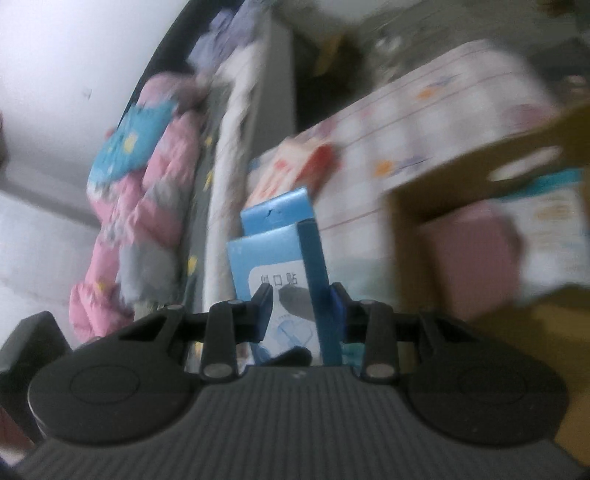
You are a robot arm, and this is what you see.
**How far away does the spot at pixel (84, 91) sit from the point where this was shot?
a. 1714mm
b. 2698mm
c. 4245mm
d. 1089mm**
a

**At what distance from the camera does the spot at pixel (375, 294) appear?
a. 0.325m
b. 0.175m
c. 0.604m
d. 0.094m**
a

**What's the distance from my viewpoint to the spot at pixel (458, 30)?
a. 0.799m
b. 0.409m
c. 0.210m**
a

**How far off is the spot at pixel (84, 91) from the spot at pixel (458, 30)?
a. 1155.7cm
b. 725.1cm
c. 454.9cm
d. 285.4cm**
d

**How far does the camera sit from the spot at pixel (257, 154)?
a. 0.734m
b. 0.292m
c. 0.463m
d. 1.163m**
a

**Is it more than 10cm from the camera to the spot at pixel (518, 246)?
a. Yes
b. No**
a

